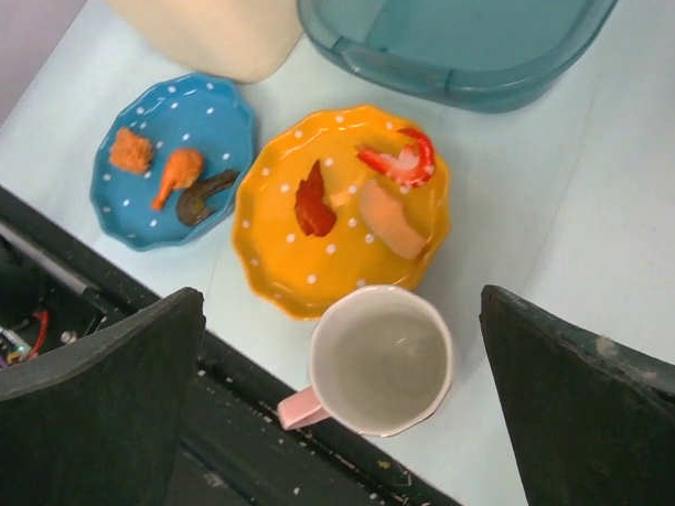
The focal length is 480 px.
Query: Which way, left or right, should the orange plate at <304, 269> be dragged across the image to reach the blue plate at <191, 114>?
Result: left
Query: Would a person carrying the blue plate at <191, 114> over to the mug have to move it toward the right or the left side of the photo?
Result: right
Query: To bring the blue plate at <191, 114> over to the mug, does the robot need to move it down or up in the image?
Result: down
Query: Does a forward move of 8 inches take the gripper's fingertips past the blue plate at <191, 114>?
Result: no
